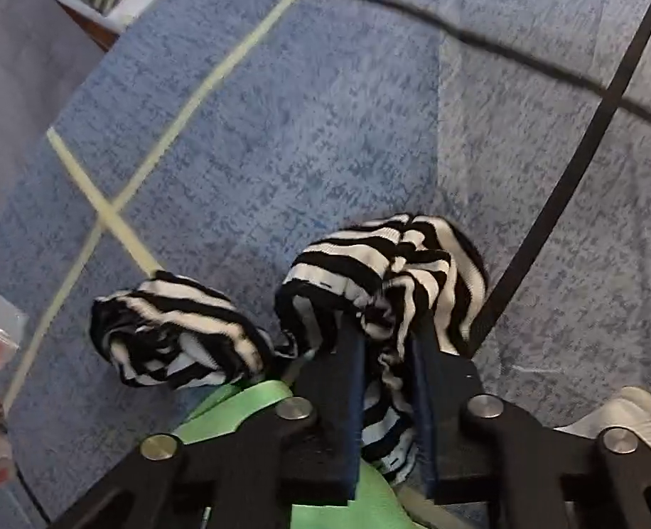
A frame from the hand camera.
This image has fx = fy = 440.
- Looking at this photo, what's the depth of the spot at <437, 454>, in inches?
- 2.7 inches
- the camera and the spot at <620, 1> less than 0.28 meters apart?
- yes
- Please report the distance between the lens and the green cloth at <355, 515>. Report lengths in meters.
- 0.105 meters
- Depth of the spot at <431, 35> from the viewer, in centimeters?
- 16.2 centimeters
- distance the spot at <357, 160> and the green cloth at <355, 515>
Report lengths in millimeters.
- 120 millimeters
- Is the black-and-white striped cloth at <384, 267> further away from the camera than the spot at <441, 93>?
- no
